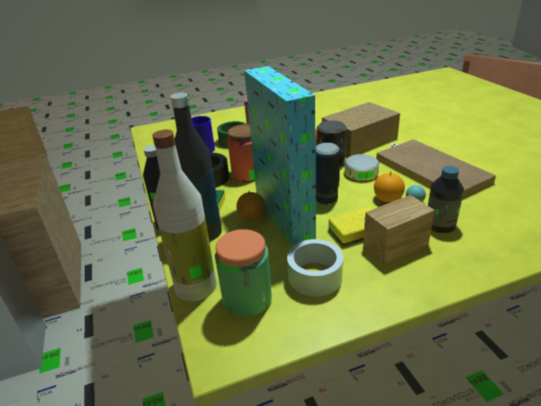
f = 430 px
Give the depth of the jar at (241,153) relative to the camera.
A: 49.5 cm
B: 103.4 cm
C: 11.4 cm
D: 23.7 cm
B
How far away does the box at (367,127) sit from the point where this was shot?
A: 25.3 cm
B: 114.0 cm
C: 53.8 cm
B
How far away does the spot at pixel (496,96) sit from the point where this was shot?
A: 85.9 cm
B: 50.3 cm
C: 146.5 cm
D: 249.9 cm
C
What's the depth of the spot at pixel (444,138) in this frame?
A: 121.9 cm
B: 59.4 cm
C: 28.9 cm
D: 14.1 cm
A
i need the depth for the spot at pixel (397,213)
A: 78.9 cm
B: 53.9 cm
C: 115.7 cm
A
